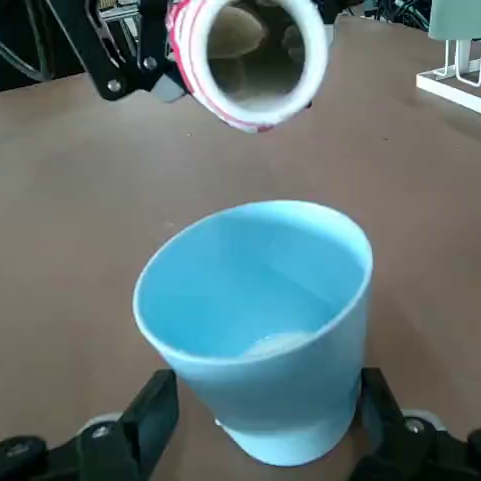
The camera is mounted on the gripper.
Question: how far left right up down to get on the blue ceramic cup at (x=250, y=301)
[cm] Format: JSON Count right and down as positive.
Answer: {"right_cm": -0.9, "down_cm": -3.0}

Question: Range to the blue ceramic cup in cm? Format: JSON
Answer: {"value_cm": 16.0}

